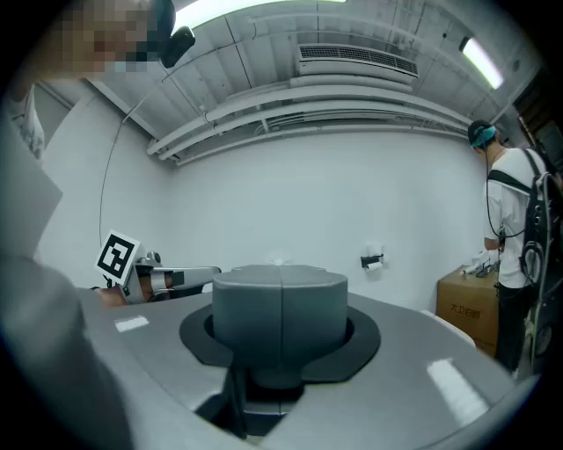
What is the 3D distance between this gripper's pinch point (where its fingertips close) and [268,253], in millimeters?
1055

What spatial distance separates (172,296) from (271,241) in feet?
3.27

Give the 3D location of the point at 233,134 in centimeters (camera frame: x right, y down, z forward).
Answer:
(-61.0, -110.4, 144.8)

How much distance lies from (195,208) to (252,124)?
1.24 m

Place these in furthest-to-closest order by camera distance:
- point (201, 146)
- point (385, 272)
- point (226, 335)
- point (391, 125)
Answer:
point (201, 146), point (391, 125), point (385, 272), point (226, 335)

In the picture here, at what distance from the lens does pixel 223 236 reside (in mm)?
1226

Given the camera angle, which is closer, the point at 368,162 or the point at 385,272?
the point at 385,272

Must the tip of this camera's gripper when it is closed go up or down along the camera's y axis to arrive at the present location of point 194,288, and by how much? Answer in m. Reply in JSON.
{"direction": "down", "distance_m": 0.054}

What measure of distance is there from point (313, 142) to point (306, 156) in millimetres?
204

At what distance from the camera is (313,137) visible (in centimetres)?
127.5

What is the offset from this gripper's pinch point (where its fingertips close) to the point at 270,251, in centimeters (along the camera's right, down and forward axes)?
(-9.1, 21.6, 102.6)

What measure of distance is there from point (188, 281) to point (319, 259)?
3.376 feet

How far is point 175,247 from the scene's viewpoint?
130.6 centimetres

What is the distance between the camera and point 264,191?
4.079ft

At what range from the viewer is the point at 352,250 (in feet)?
3.35

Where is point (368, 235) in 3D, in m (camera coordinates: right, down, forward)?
(0.745, 0.130, 1.019)

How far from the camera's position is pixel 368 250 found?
0.95m

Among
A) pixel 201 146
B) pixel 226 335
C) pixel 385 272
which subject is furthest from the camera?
pixel 201 146

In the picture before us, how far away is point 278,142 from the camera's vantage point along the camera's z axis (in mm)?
1323

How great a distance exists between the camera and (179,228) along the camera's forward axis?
1338 millimetres

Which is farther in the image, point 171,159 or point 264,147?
point 171,159

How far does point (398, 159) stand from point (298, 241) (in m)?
1.41

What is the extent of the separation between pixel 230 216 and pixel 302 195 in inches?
28.48

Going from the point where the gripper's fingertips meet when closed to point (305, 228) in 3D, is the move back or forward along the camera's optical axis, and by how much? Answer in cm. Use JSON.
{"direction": "forward", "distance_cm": 101.2}

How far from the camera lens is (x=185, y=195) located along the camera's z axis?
140.9cm

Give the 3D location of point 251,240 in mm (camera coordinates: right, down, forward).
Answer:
(-277, 176, 1176)

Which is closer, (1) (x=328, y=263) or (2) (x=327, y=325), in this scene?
(2) (x=327, y=325)
